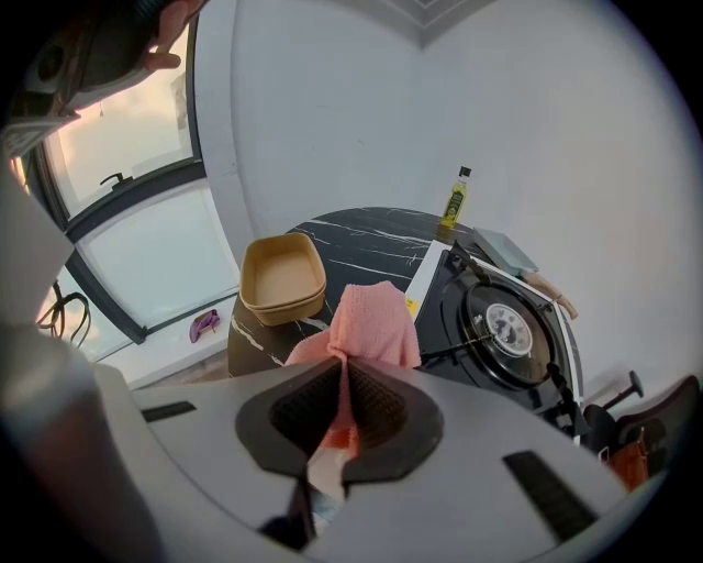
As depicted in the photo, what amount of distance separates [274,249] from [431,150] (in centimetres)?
100.1

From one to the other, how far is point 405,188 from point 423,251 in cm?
83.9

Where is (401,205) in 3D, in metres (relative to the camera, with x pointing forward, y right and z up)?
(1.082, 0.366, 0.510)

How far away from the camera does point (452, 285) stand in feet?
0.591

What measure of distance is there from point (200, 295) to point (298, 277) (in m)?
1.129

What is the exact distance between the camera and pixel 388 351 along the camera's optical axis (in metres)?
0.111

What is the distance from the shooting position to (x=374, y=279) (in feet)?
0.996

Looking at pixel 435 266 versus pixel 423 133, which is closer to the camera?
pixel 435 266

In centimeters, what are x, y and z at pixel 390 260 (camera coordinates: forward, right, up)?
(35.1, 8.9, 3.8)

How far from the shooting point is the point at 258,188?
1.785ft

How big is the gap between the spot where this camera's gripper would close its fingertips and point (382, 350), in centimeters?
3.1

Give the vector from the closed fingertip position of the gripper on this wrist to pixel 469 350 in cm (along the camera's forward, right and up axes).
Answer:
(1.4, 11.3, -1.1)

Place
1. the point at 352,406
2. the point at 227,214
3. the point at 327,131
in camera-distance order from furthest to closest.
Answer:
the point at 327,131
the point at 227,214
the point at 352,406

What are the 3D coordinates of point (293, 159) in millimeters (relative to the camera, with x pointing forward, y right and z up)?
(556, -218, 464)

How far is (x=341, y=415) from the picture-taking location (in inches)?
3.79

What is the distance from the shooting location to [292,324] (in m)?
0.224

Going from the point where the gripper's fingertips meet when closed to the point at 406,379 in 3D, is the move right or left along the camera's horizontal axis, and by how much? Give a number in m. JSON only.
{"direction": "right", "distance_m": 0.036}

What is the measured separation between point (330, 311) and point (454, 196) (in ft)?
1.744

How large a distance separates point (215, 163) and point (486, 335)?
73.6 centimetres

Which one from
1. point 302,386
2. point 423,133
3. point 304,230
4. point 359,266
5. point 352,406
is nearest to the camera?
point 302,386

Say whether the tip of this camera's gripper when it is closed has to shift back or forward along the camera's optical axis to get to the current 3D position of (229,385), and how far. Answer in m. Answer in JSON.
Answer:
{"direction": "back", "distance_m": 0.048}

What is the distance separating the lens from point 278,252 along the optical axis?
30.9 centimetres

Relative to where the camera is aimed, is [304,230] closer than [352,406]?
No

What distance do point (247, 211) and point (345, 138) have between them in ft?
1.720

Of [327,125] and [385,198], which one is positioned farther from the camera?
[385,198]

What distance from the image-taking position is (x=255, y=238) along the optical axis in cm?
64.0

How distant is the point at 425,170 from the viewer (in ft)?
2.727
